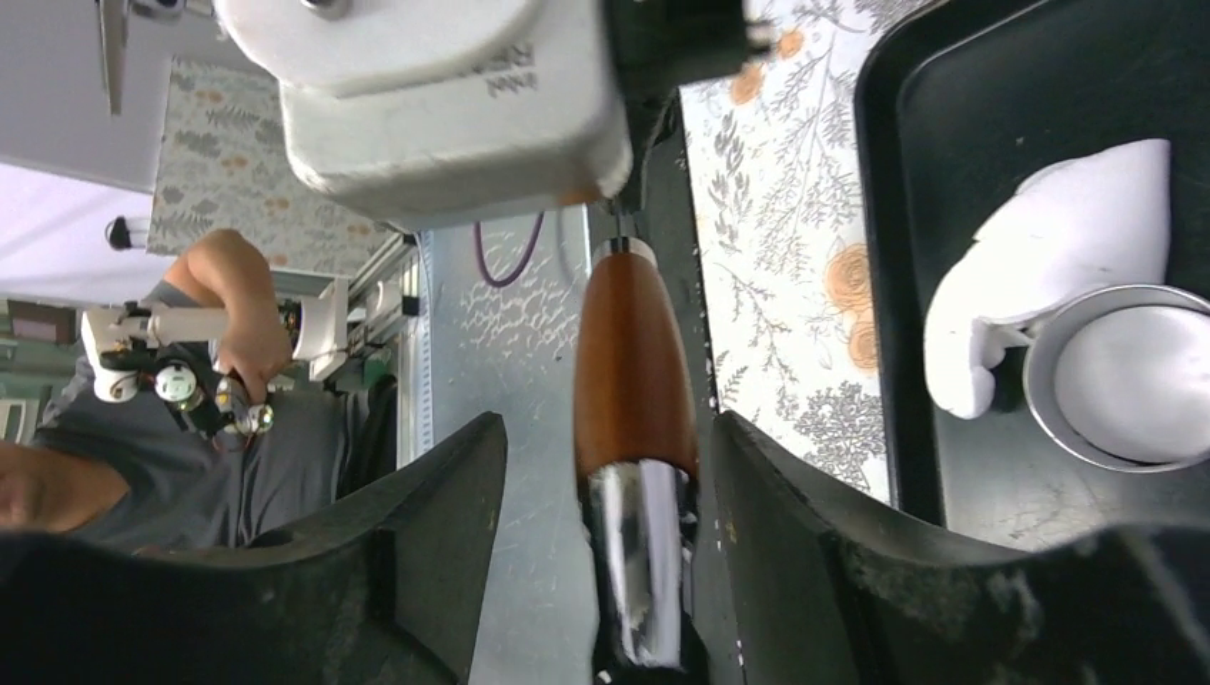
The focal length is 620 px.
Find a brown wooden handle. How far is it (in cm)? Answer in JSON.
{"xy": [632, 413], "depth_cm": 12.8}
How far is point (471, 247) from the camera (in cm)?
75.3
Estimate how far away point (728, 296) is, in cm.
43.2
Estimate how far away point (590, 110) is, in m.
0.07
